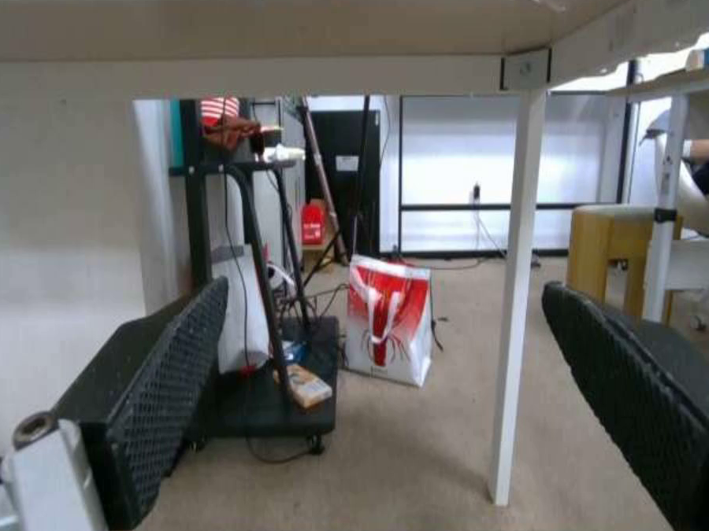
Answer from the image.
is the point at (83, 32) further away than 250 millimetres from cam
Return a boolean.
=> True
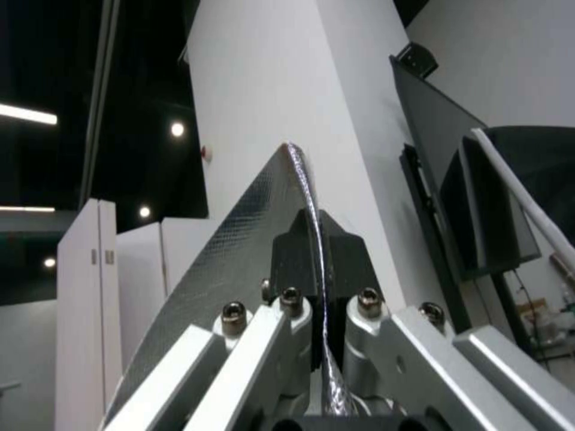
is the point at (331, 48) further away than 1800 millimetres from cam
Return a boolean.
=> False
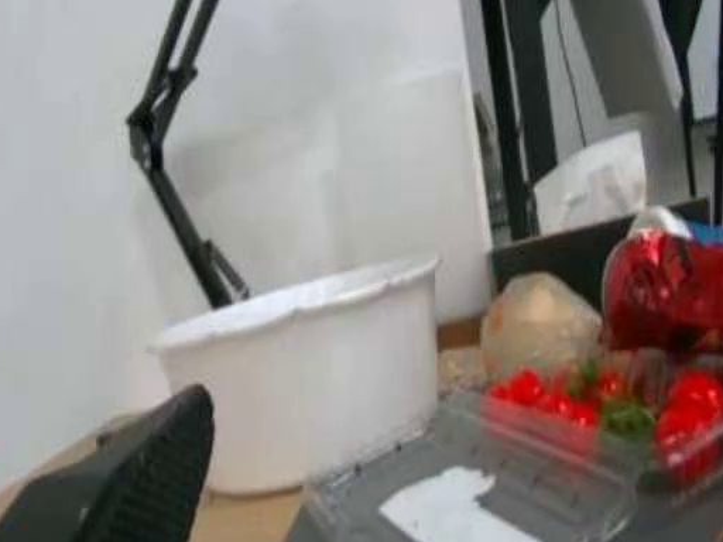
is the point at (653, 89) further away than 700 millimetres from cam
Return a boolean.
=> True
